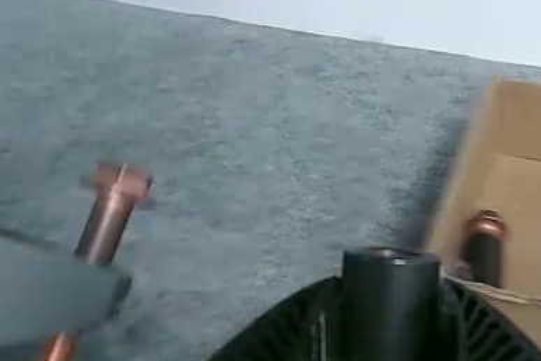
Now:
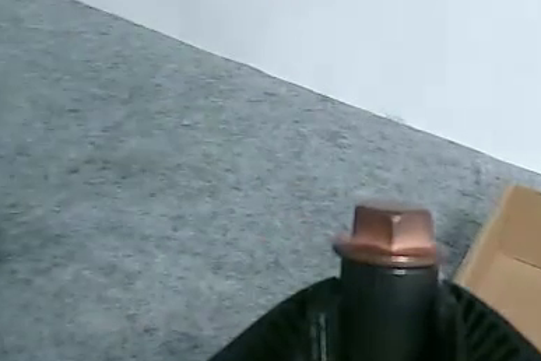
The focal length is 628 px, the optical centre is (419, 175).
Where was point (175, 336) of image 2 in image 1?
[186, 296]
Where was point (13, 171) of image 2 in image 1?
out of view
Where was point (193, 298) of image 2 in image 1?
[198, 257]
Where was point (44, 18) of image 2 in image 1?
[1, 11]
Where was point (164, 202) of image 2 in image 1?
[153, 169]
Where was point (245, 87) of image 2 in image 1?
[215, 39]
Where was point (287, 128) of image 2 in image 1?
[265, 72]
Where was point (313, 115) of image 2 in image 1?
[290, 54]
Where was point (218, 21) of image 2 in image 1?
out of view
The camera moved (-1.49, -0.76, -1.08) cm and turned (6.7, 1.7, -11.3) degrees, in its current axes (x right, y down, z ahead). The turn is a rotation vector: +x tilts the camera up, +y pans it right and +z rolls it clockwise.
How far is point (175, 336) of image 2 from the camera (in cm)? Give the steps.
Same point in image 1: (186, 296)
Lens distortion: small
Without the rotation = (186, 296) rotated by (-6.7, -1.7, 11.3) degrees = (131, 323)
Parallax in x = 131 − 175 = -44 px
Pixels from centre = 131 − 419 = -288 px
Depth = (focal length × move right − pixels from centre × move ahead) ÷ parallax = (628 × (-1.49) − (-288) × (-1.08)) ÷ (-44) = (-935.72 − 311.04) ÷ (-44) = -1246.76 ÷ (-44) = 28.3 cm
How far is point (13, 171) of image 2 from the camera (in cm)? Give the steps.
Same point in image 1: out of view, so can't triangulate
Depth by eye ≈ 35.6 cm
